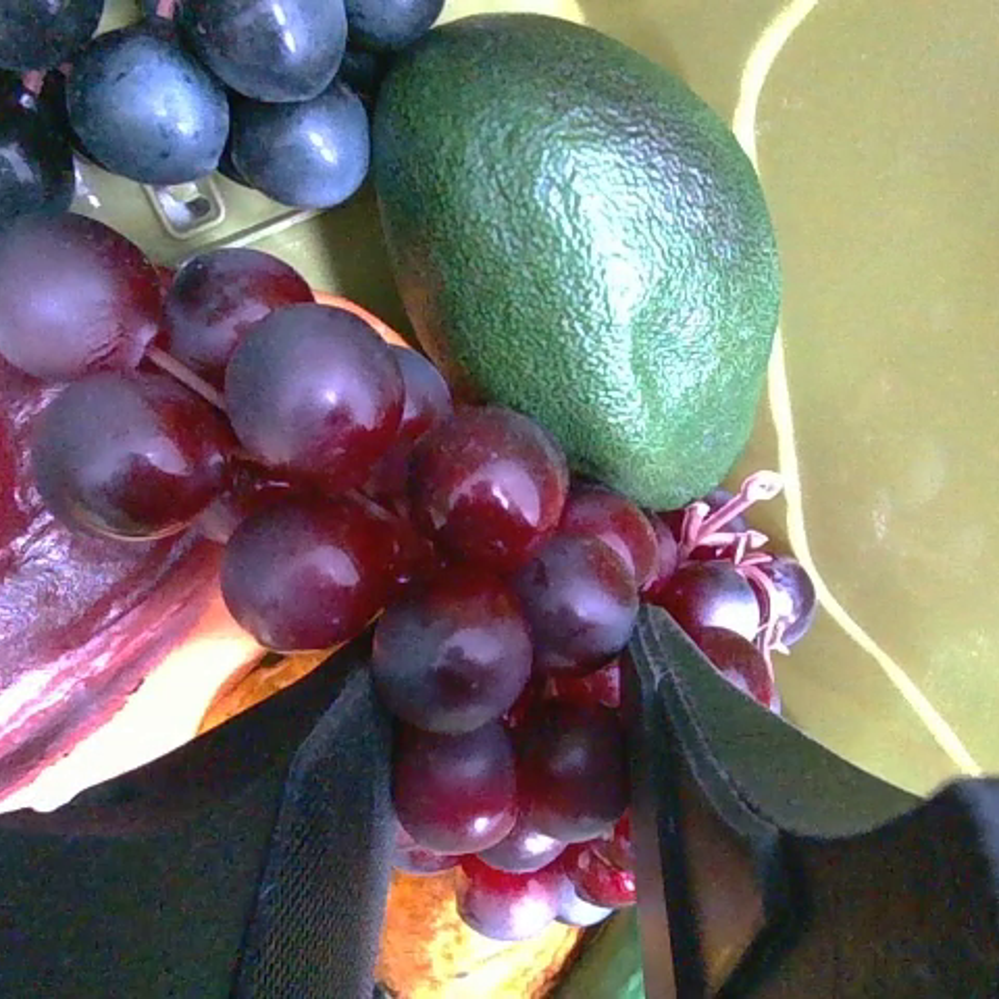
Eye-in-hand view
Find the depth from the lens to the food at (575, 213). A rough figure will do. about 0.12 m
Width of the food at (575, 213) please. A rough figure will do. about 0.07 m
